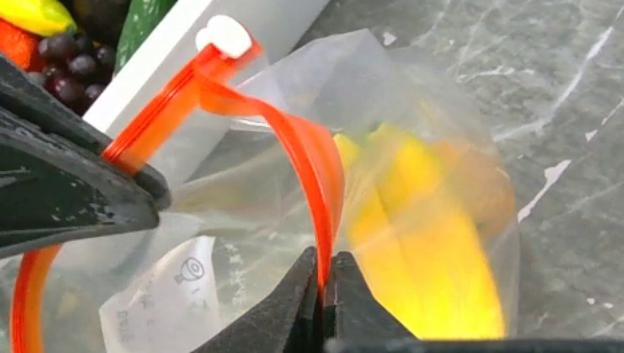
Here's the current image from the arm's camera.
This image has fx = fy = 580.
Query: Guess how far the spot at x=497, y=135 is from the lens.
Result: 0.42 meters
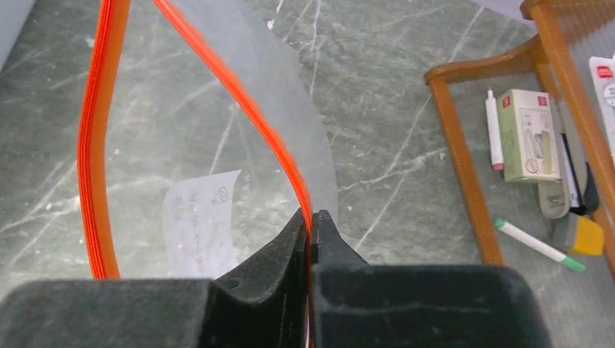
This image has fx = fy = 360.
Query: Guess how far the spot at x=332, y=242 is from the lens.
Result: 0.11 meters
